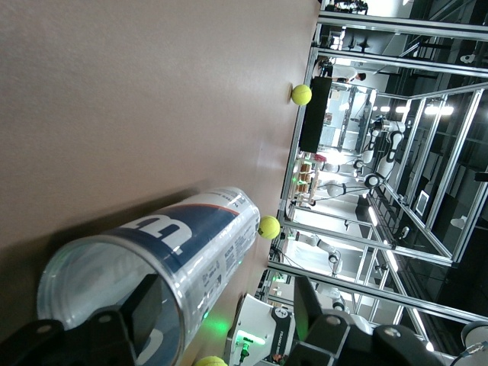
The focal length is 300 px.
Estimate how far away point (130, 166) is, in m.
0.19
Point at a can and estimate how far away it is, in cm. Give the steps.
Location: (194, 242)
Endpoints: (105, 231), (215, 301)
Span in pixels = sqrt((215 - 105)^2 + (301 - 231)^2) = 130 px
True span: about 7.2 cm
Distance = focal length * true span / span in pixels = 300 * 7.2 / 130 = 16.6 cm
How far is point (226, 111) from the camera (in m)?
0.36
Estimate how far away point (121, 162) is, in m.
0.18
